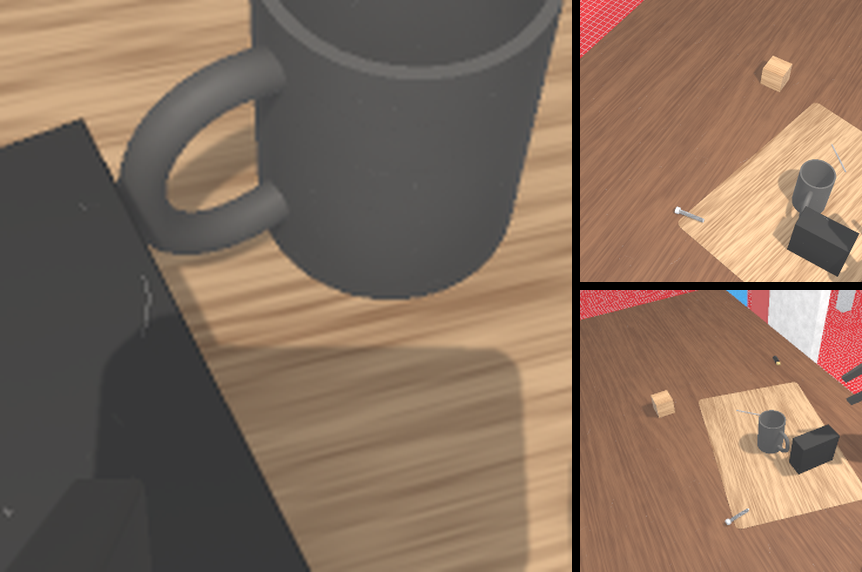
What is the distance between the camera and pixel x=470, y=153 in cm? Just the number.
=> 29.6
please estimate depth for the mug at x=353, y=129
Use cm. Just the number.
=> 28.8
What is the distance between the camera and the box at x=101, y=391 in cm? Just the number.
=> 24.1
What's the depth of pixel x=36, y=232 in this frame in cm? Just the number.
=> 25.5
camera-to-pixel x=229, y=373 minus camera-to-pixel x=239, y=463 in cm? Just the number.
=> 10.5
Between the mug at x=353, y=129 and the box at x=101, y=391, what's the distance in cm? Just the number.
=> 8.0
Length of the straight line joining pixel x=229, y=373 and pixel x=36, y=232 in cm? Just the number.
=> 9.4
